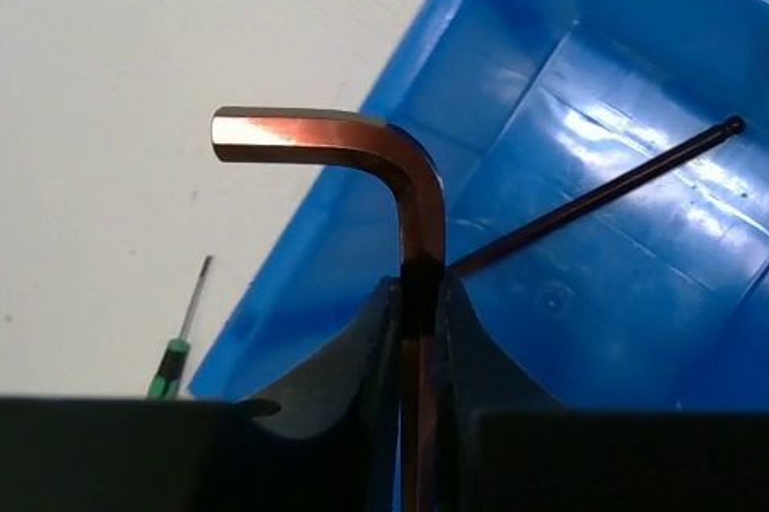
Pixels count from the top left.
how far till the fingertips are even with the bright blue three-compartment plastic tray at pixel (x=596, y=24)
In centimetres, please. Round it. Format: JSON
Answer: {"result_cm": 15}
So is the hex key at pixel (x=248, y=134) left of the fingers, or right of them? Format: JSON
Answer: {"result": "left"}
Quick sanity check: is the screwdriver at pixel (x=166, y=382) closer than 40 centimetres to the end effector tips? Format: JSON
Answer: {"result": true}
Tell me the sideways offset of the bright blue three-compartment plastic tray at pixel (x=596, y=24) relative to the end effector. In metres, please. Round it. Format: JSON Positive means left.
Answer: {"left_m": -0.07}
